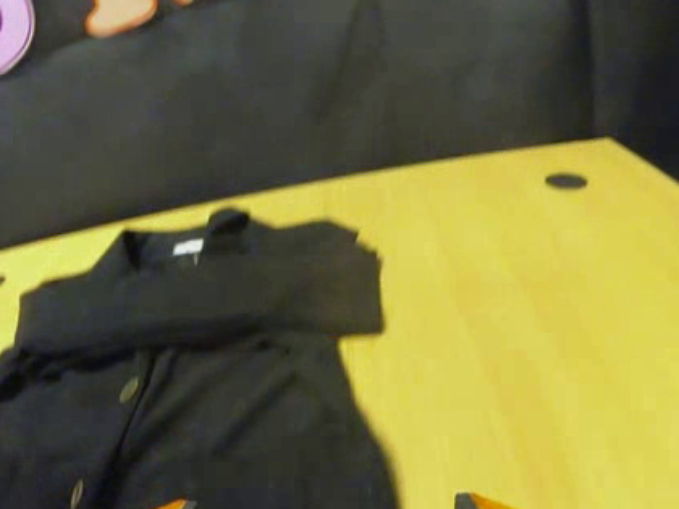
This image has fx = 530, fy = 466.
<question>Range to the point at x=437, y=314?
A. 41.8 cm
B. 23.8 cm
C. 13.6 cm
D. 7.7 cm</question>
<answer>A</answer>
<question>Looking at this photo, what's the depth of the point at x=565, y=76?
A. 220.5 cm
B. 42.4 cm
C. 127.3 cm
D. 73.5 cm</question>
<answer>D</answer>
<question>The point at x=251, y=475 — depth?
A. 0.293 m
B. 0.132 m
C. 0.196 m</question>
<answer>A</answer>
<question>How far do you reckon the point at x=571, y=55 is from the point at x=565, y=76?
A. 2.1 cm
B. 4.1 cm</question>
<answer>B</answer>
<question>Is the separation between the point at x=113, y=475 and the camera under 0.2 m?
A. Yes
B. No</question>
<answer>B</answer>
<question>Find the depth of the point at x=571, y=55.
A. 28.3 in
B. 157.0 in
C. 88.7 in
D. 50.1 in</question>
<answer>A</answer>
